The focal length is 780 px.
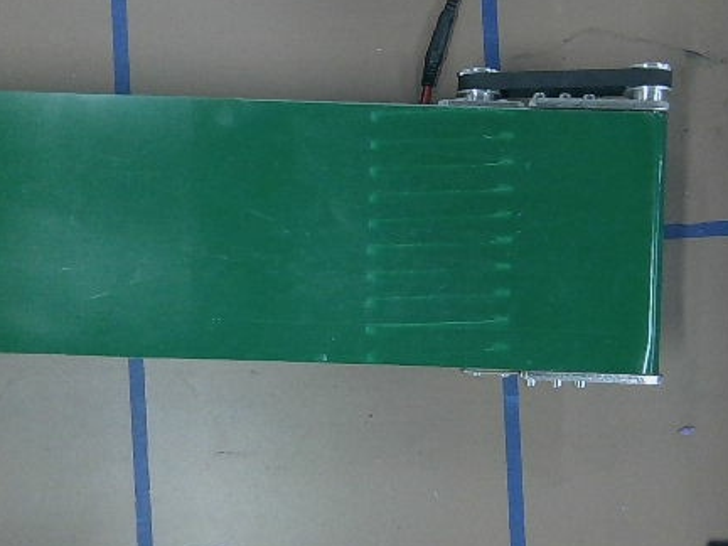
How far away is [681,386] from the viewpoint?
50.3 centimetres

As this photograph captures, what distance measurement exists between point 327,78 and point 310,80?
1.1cm

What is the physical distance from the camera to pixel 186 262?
45.4cm

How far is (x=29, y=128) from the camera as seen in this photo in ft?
1.505

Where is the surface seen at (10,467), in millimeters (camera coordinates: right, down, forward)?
(-233, 129, 529)

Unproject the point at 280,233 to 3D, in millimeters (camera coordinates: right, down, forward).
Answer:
(-48, -23, 451)

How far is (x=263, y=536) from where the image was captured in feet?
1.707

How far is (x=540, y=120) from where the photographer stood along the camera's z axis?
1.444 ft

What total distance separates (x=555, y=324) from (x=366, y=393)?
140 mm

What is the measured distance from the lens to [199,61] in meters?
0.520

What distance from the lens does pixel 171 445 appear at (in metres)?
0.523

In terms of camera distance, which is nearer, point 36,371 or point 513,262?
point 513,262

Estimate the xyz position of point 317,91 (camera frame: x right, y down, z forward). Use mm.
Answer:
(-30, -120, 515)

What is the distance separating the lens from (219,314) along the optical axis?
17.83 inches

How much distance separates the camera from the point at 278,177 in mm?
451

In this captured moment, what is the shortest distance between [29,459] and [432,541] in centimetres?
27.2

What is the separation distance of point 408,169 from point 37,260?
8.64 inches

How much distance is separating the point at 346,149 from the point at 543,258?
0.425ft

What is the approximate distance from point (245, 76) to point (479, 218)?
0.622ft

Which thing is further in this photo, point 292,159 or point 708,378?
point 708,378

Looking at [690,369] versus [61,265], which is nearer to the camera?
[61,265]
